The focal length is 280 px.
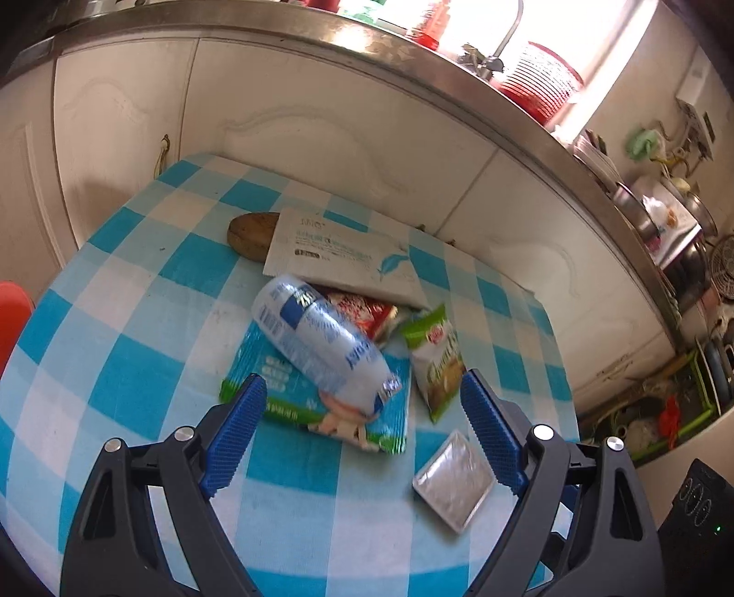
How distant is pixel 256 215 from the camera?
236 mm

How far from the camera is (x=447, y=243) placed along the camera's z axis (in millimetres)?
397

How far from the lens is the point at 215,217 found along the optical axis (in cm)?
23.8

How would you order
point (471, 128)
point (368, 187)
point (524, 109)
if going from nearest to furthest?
point (471, 128) < point (368, 187) < point (524, 109)

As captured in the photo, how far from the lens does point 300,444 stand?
15.4 cm

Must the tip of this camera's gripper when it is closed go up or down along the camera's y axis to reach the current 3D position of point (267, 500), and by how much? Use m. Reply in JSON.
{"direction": "down", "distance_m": 0.079}

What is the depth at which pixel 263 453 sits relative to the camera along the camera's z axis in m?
0.141

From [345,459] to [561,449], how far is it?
0.136m

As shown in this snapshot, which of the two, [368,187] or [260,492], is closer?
[260,492]

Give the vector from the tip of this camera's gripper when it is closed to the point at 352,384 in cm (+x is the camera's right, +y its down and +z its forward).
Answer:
(-0.5, 1.0, 1.4)

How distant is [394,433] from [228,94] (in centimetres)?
39.8

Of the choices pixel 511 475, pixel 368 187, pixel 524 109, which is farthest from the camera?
pixel 524 109

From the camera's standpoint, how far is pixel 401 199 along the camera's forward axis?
353 millimetres

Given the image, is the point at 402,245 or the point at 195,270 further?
the point at 402,245

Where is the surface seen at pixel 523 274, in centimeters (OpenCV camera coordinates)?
(27.1, -4.4, 41.9)

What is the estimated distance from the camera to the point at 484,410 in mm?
87

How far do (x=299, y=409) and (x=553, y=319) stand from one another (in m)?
0.551

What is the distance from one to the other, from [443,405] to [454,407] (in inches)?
0.92

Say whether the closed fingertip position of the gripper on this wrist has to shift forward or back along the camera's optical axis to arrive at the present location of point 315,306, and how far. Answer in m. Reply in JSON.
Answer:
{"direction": "forward", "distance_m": 0.027}

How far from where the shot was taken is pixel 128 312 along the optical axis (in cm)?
14.8

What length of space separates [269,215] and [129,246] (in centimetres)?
13.6

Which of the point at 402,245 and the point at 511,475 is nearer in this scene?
the point at 511,475

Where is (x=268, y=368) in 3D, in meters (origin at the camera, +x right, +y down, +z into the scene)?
(-0.058, 0.042, 0.164)

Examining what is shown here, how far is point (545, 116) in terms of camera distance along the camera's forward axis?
0.561 metres

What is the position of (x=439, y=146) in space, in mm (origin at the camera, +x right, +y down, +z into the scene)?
(91, -183, 292)

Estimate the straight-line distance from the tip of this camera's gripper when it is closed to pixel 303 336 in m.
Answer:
0.038

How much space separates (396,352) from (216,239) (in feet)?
0.608
